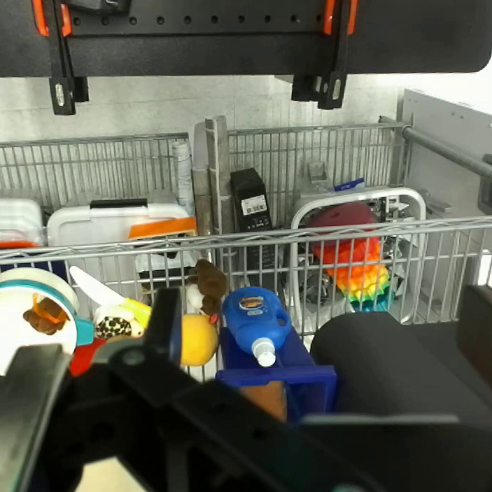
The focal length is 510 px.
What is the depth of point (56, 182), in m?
1.227
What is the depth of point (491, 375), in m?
0.141
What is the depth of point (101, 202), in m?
1.043
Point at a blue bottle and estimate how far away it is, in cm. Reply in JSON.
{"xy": [257, 320], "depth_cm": 59.6}
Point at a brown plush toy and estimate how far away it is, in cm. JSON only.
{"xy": [208, 287], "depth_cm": 62.2}
